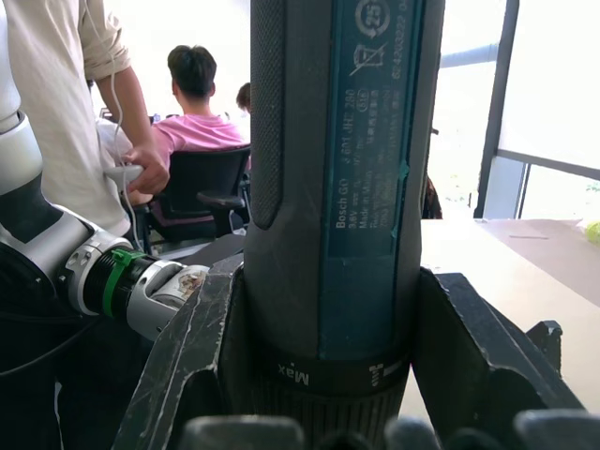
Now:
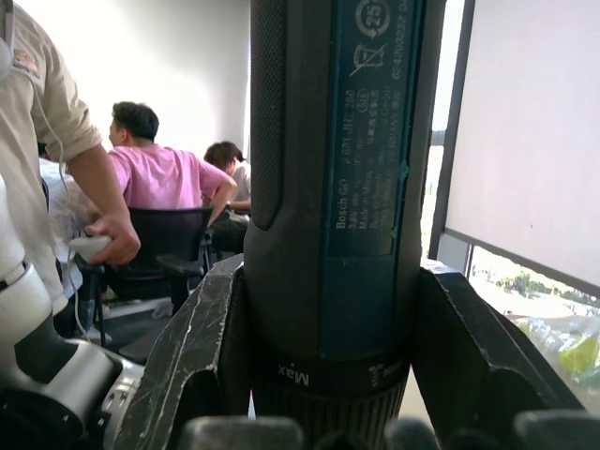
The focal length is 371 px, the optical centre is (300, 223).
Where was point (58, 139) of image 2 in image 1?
[91, 57]
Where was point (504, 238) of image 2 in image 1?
[571, 150]
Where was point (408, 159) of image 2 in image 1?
on the gripper
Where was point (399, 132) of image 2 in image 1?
on the gripper
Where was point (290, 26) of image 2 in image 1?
on the gripper
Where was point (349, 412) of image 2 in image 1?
on the gripper
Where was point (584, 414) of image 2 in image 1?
on the gripper
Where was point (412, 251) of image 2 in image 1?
on the gripper
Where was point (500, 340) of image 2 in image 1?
on the gripper
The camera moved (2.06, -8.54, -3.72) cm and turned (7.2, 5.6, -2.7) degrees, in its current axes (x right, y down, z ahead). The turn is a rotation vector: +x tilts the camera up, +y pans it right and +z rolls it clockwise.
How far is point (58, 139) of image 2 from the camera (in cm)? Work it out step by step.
Same point in image 1: (91, 57)
Lens distortion: small
Corrected for the turn = (91, 57) rotated by (-7.2, -5.6, 2.7) degrees = (60, 92)
Parallax in y = 92 − 139 = -47 px
Pixels from centre = 92 − 223 = -131 px
Depth = (focal length × move down − pixels from centre × move ahead) / parallax = (371 × (-8.54) − (-131) × (-3.72)) / (-47) = (-3168.34 − 487.32) / (-47) = -3655.66 / (-47) = 77.8 cm
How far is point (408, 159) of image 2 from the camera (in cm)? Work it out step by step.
Same point in image 1: it moves with the camera, so can't triangulate
Depth by eye ≈ 6.4 cm
